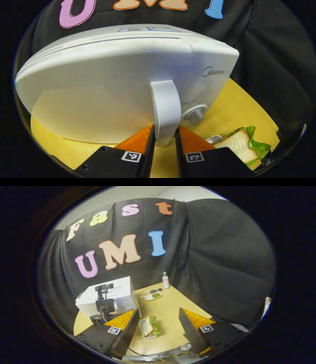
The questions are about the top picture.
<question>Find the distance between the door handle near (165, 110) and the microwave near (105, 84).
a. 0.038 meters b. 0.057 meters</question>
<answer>b</answer>
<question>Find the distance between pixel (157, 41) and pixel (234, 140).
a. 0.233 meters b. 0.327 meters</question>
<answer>a</answer>
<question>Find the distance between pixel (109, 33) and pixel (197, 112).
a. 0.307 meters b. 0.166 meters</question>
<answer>b</answer>
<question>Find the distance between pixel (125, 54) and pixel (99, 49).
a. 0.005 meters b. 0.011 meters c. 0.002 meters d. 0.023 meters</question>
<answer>d</answer>
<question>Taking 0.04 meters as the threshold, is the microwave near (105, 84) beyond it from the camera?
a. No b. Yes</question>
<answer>b</answer>
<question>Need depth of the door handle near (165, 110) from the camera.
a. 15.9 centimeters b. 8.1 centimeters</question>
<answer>b</answer>
